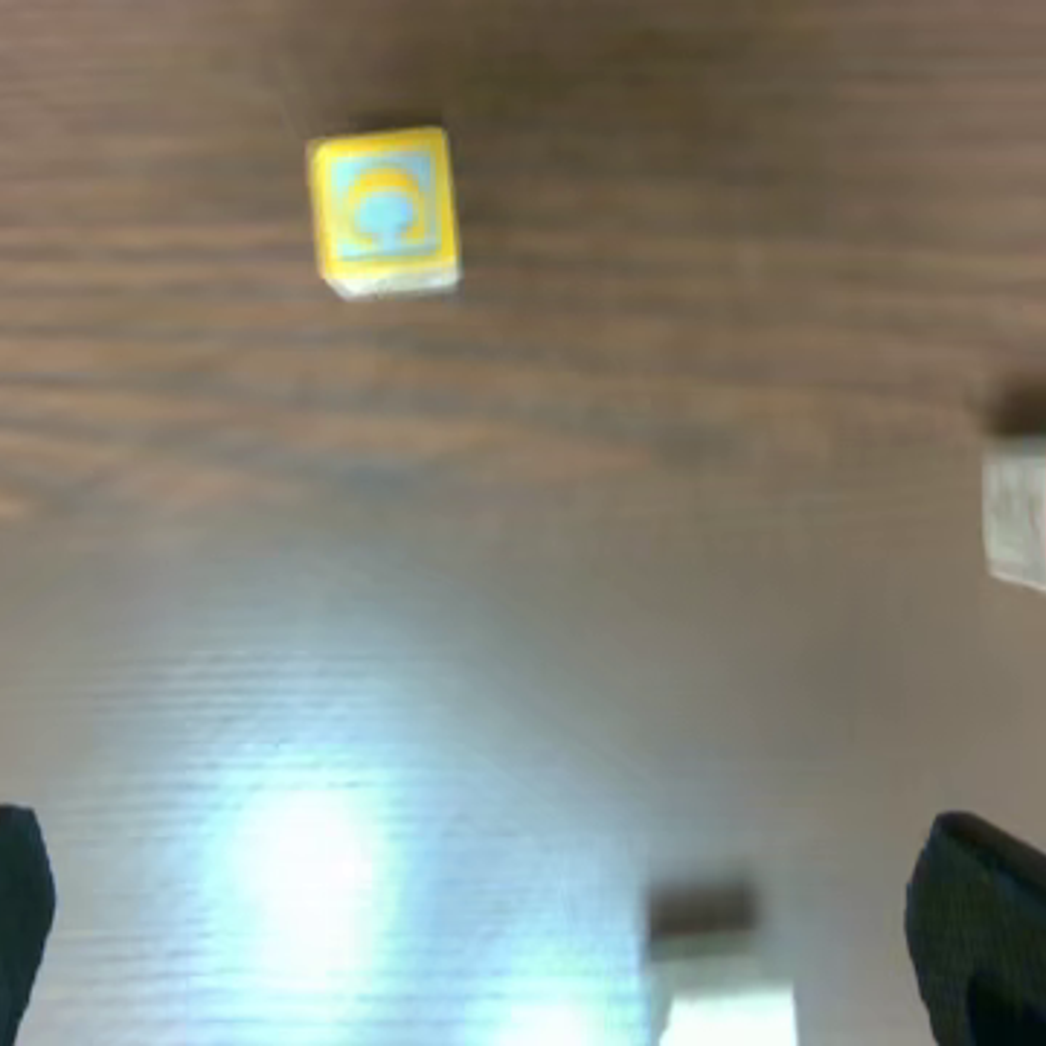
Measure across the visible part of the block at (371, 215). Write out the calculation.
Physical size ≈ 3.1 cm
Endpoints: (314, 222), (452, 207)
Size in the image = sqrt((452 - 314)^2 + (222 - 207)^2) = 139 px
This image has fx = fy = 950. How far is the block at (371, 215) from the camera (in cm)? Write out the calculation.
Distance from the camera = focal length * physical size / size in the image = 950 * 3.1 / 139 = 21.2 cm
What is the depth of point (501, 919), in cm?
25.6
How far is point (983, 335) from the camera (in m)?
0.24
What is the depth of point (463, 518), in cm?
24.6
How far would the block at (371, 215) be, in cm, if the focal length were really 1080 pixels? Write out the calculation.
Distance from the camera = focal length * physical size / size in the image = 1080 * 3.1 / 139 = 24.1 cm
